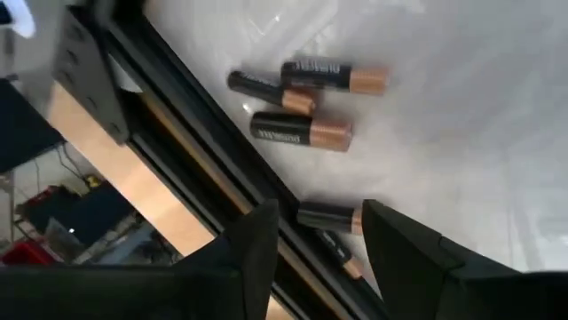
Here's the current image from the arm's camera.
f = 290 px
Before I pick it up, is the battery at (288, 128) wider than 3 cm?
No.

How far would I have to move to get from the black frame rail at (170, 123) to the battery at (288, 128) in a straight line? No need to be exact. Reply in plain English.
The estimated distance from the battery at (288, 128) to the black frame rail at (170, 123) is 8 cm.

Tell me the distance from the camera to the black frame rail at (170, 123). No need to be exact. Reply in plain English.
The scene depth at the black frame rail at (170, 123) is 17 cm.

